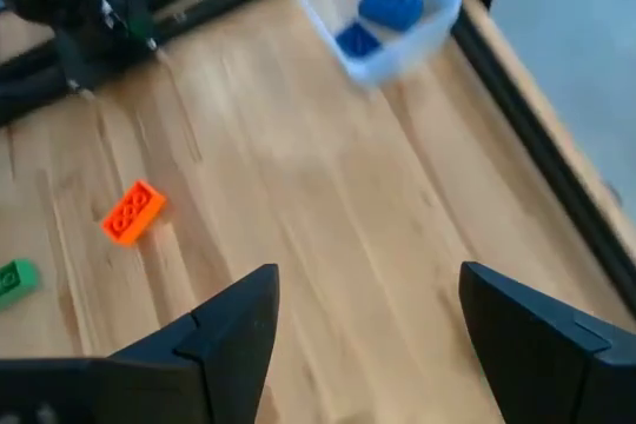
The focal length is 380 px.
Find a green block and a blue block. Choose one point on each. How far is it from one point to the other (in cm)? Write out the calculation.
Green block: pixel (8, 283), depth ≈ 40.5 cm
Blue block: pixel (359, 45), depth ≈ 41.7 cm
Difference across the image ≈ 45.6 cm
Depth difference = 41.7 - 40.5 = 1.2 cm
Distance = sqrt(difference across the image^2 + depth difference^2) = sqrt(45.6^2 + 1.2^2) = 45.6 cm
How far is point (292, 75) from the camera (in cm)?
43.1
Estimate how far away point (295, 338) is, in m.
0.362
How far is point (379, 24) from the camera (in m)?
0.422
